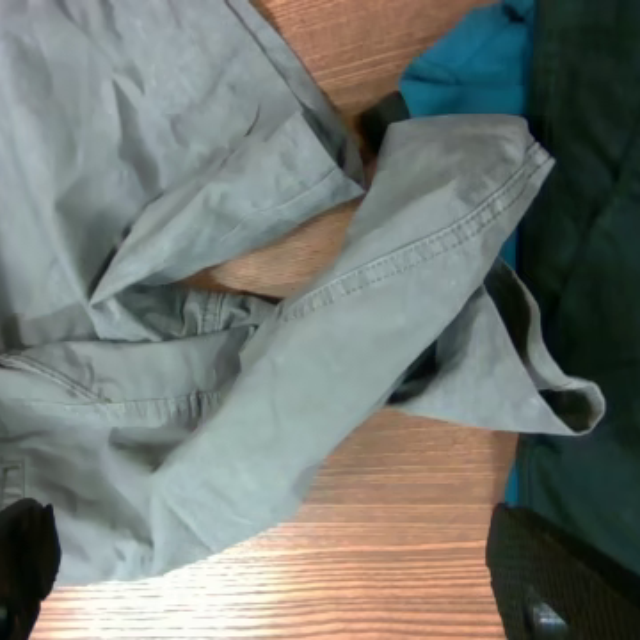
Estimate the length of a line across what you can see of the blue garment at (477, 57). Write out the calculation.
Real size ~ 5.5 cm
Edges: (414, 59), (528, 57)
Apparent size = sqrt((528 - 414)**2 + (59 - 57)**2) = 114 px
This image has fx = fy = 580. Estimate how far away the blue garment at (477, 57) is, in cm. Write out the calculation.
Depth = focal length * real size / apparent size = 580 * 5.5 / 114 = 28.0 cm
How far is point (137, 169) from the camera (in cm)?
35.9
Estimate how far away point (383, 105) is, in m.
0.31
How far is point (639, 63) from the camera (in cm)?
26.7
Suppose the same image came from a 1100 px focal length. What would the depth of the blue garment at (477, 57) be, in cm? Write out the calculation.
Depth = focal length * real size / apparent size = 1100 * 5.5 / 114 = 53.1 cm
